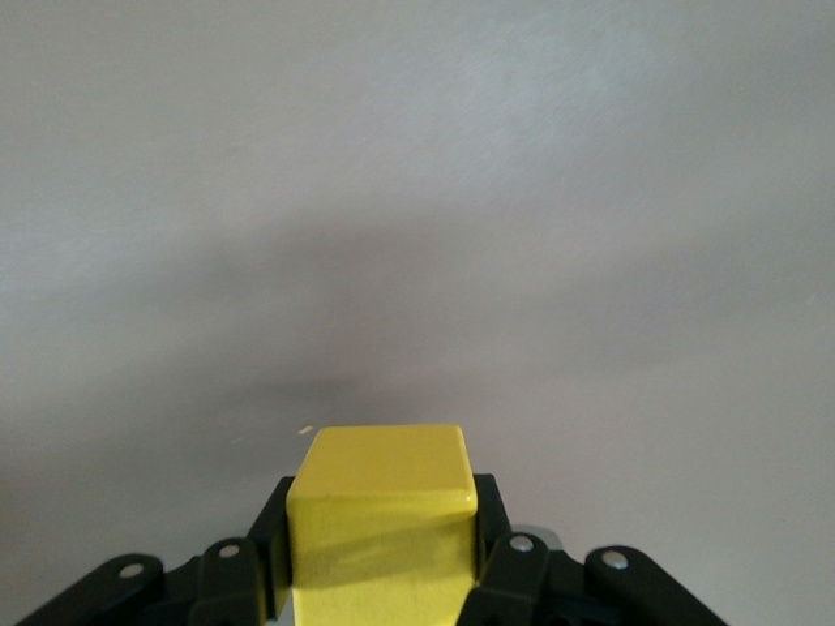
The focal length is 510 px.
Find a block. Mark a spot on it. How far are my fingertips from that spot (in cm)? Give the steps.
Where the fingertips would meet: at (387, 498), depth ≈ 16.4 cm
Block: at (381, 515), depth ≈ 13.1 cm
Ahead = object depth − fingertip depth = 13.1 − 16.4 = -3.3 cm
Right of the fingertips ≈ 0.1 cm
Down from the fingertips ≈ -0.7 cm
Total distance = √(ahead² + right² + down²) = √((-3.3)² + 0.1² + (-0.7)²) = 3.4 cm
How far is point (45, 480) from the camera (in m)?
0.33
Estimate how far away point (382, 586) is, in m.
0.13
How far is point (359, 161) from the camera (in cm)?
27.7
